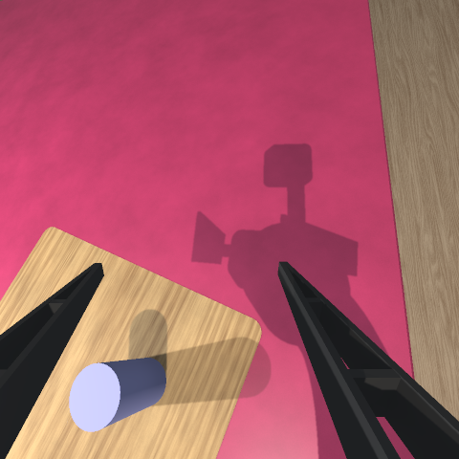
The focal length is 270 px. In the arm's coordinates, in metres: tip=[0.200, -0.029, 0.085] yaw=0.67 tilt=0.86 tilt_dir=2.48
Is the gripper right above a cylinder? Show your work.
Cylinder: at (115, 391)
Going straight down, the gripper lands at: (239, 305)
Error right in the picture ≈ -0.073 m
Error up in the picture ≈ -0.060 m
Picture right, in the arm's axes = (cos(yaw), sin(yaw)) = (cos(0.67), sin(0.67)) = (0.784, 0.621)
Picture up, in the arm's axes = (-sin(yaw), cos(yaw)) = (-0.621, 0.784)
Move = error right * picture right + error up * picture up = -0.073 * (0.784, 0.621) + (-0.060) * (-0.621, 0.784) = (-0.020, -0.092) m
Target = tip + move = (0.200, -0.029) + (-0.020, -0.092) = (0.180, -0.121) m
Distance to move = sqrt((-0.020)^2 + (-0.092)^2) = 0.094 m
Lined up (within 0.02 m)? 0.094 >= 0.02, so no
